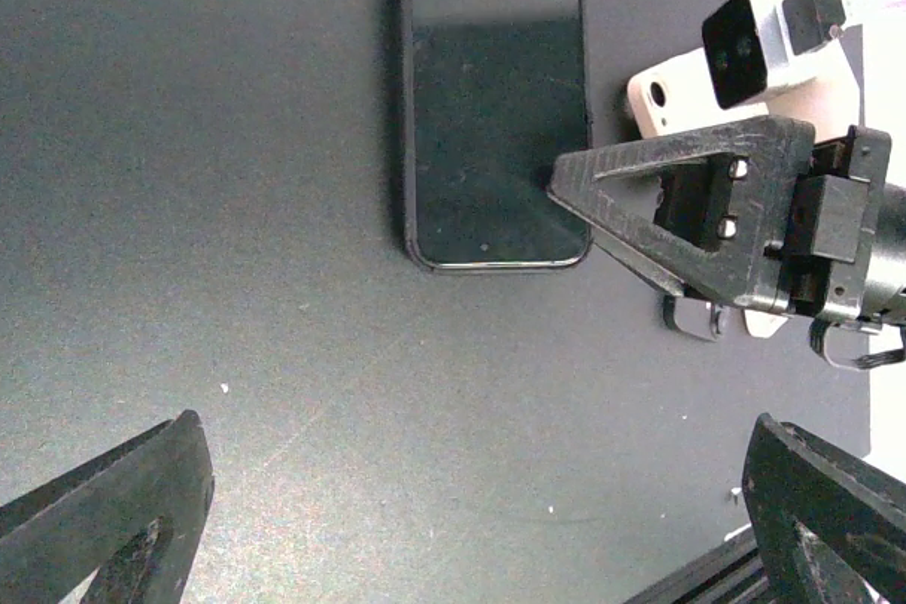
How far in the gripper's pointing direction does the black phone case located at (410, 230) lie beyond the fingertips?
1. 44cm 2. 80cm 3. 24cm 4. 13cm
-> 4
From the wrist camera, does the black phone case show up left or right of the gripper?
1. left 2. right
-> 1
